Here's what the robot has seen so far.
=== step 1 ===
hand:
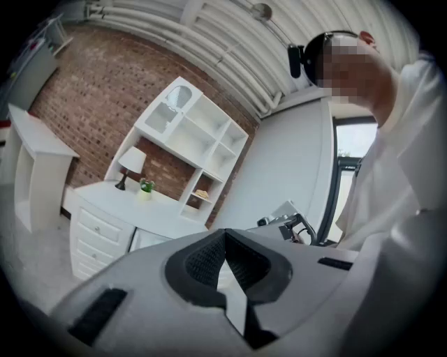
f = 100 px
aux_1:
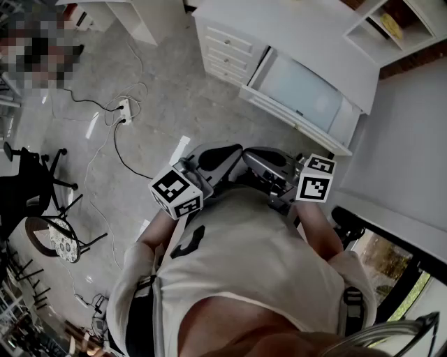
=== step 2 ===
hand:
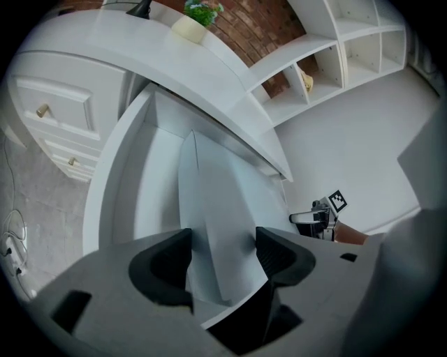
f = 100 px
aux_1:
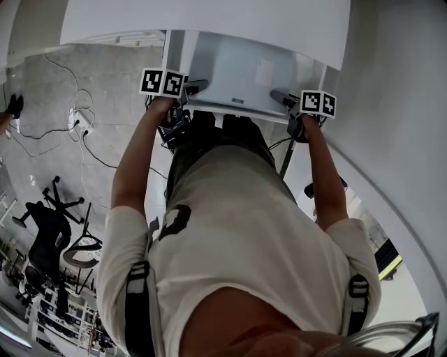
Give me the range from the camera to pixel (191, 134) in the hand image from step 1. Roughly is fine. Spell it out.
four feet
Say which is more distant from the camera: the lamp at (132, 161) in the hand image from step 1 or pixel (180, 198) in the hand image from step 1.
pixel (180, 198) in the hand image from step 1
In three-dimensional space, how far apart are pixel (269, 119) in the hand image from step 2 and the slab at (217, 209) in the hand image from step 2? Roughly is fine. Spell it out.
two feet
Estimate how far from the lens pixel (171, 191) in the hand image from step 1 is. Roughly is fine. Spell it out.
four feet
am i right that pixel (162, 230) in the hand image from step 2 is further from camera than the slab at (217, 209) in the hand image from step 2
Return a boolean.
true
